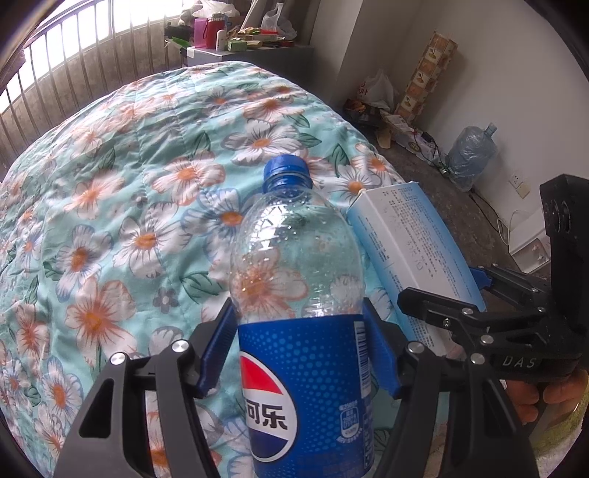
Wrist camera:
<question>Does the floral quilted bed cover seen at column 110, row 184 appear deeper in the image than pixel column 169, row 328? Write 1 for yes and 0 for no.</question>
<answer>1</answer>
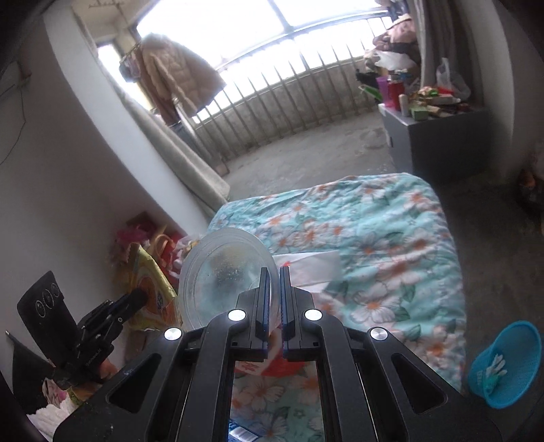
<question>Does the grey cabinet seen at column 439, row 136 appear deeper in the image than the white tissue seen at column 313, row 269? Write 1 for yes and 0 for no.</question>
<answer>1</answer>
